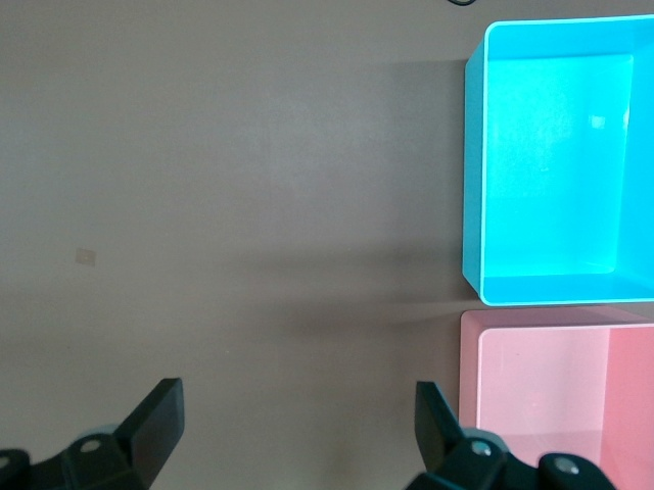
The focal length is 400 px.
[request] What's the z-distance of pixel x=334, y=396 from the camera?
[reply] Pixel x=334, y=396 is at a depth of 60.2 cm.
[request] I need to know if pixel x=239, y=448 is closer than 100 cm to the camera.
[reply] yes
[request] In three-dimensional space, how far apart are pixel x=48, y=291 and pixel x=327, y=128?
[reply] The vector from pixel x=48, y=291 to pixel x=327, y=128 has a length of 47.9 cm.
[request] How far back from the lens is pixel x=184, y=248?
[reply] Seen from the camera, pixel x=184, y=248 lies at a depth of 57.2 cm.
